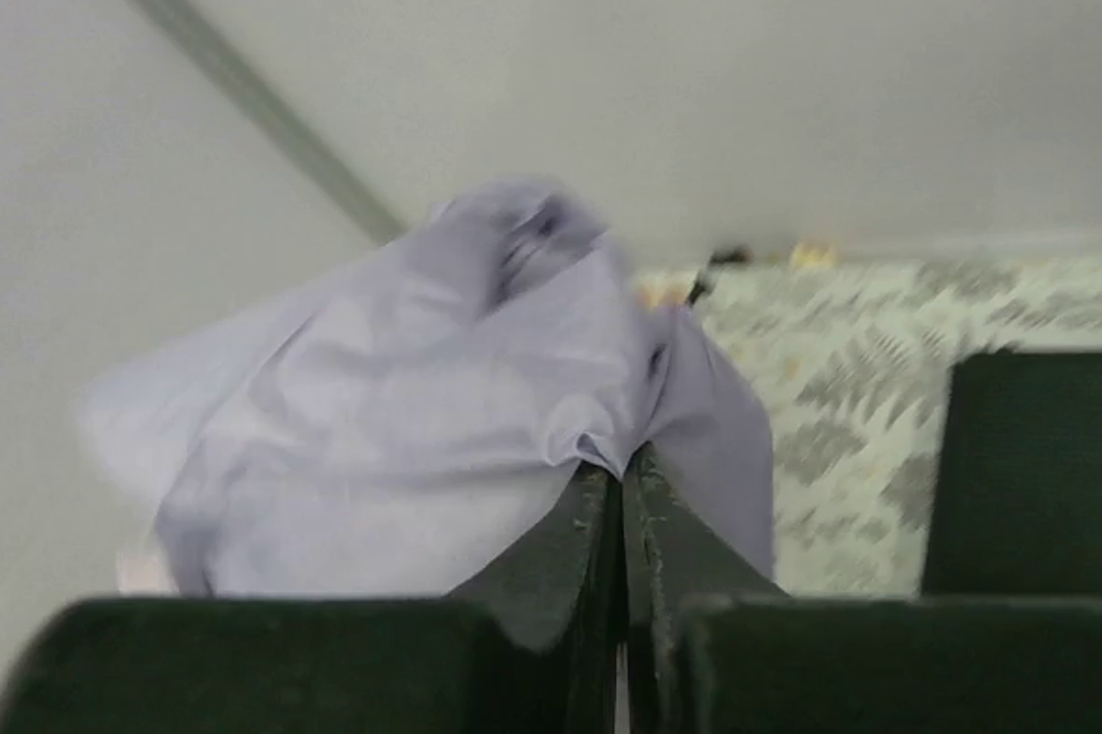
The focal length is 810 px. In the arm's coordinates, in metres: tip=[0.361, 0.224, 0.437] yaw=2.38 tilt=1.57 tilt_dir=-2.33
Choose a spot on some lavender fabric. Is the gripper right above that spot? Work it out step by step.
Lavender fabric: pixel (391, 389)
Where the gripper would land: (623, 459)
Error right in the picture ≈ -0.047 m
Error up in the picture ≈ 0.022 m
Picture right, in the arm's axes = (cos(yaw), sin(yaw)) = (cos(2.38), sin(2.38)) = (-0.724, 0.690)
Picture up, in the arm's axes = (-sin(yaw), cos(yaw)) = (-0.690, -0.724)
Move = error right · picture right + error up · picture up = -0.047 · (-0.724, 0.690) + 0.022 · (-0.690, -0.724) = (0.019, -0.048) m
Target = tip + move = (0.361, 0.224) + (0.019, -0.048) = (0.380, 0.176) m
Length of the move = √(0.019² + (-0.048)²) = 0.052 m
Lined up (within 0.02 m)? 0.052 ≥ 0.02, so no
